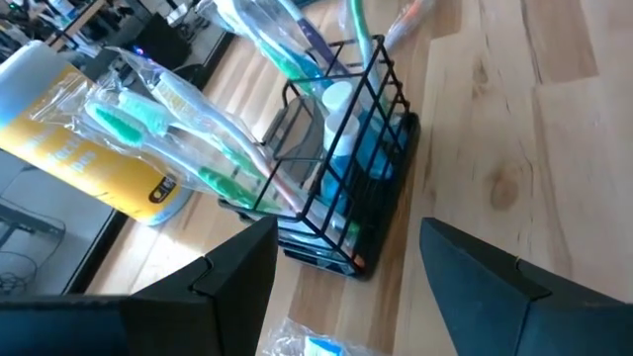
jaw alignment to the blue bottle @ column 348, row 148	Right 9 millimetres; up 3 millimetres
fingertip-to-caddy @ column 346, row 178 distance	106 millimetres
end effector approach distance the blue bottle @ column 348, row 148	108 millimetres
